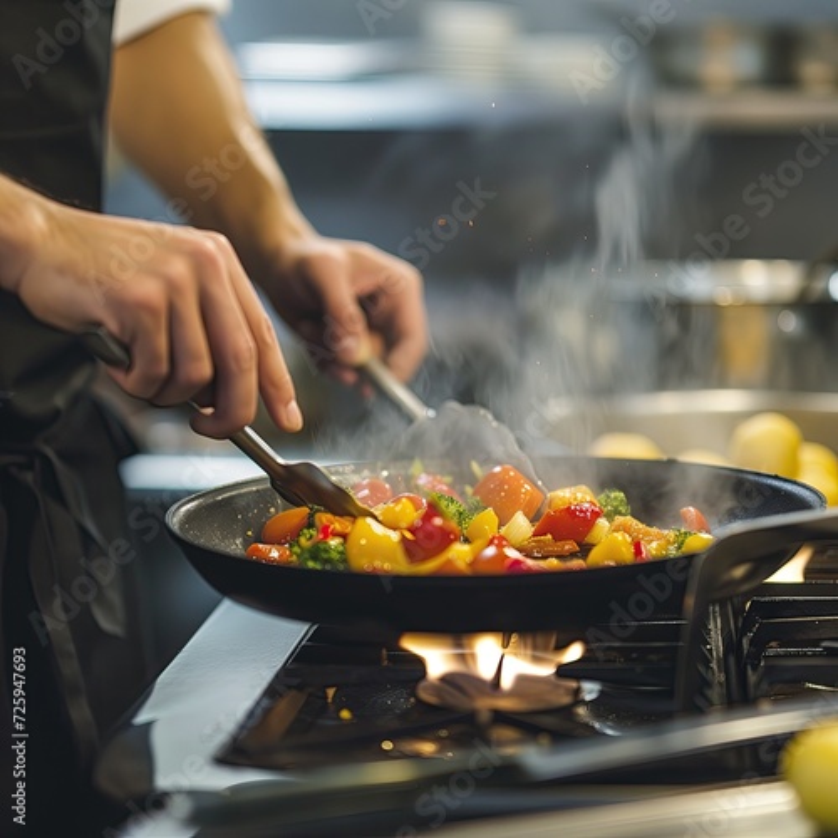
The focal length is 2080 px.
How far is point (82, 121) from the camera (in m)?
1.25
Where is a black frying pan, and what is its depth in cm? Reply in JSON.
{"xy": [513, 597], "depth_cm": 89.5}
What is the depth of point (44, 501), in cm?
120.5
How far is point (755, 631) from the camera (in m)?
0.96
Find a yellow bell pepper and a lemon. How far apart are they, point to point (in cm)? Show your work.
Yellow bell pepper: at (374, 548), depth: about 98.6 cm
Lemon: at (766, 444), depth: about 134.4 cm
Offset across the image: about 25.0 cm
Depth offset = 134.4 - 98.6 = 35.8 cm
Distance = sqrt(offset across the image^2 + depth offset^2) = sqrt(25.0^2 + 35.8^2) = 43.7 cm
